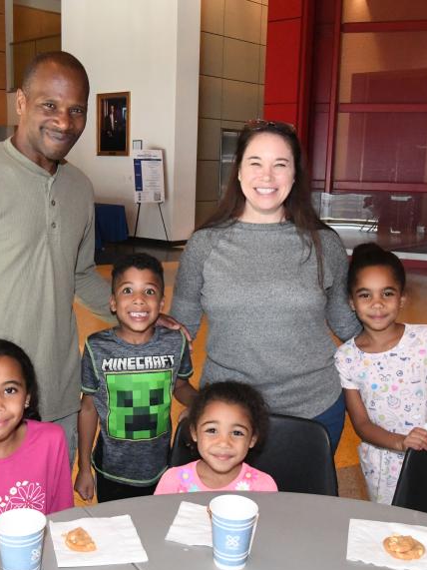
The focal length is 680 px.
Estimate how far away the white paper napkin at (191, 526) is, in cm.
142.4
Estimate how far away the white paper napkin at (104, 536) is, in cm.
135.5
